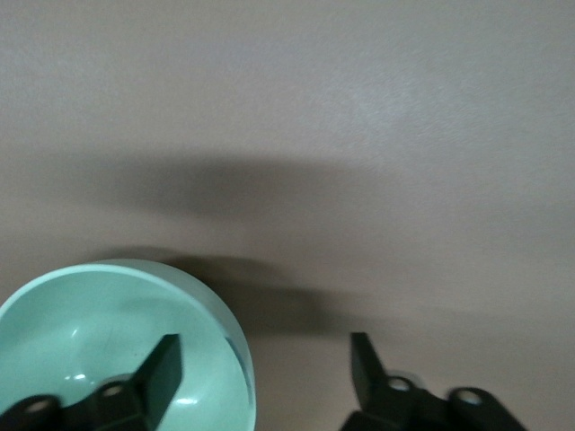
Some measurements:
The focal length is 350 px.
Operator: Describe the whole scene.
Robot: A pale mint-green bowl sits on a plain grey-beige surface, partly cut off by the edge of the picture. Two black gripper fingers reach in from the bottom, one of them in front of the bowl. Soft shadows fall across the otherwise empty surface.
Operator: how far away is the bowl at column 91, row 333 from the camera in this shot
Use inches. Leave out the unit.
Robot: 8.1
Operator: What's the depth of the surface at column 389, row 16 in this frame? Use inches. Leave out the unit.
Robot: 6.7
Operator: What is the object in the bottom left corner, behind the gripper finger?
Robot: A bowl
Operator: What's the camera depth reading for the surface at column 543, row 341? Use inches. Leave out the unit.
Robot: 7.8
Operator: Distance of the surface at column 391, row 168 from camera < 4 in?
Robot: No.
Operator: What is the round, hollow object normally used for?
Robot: Holding food
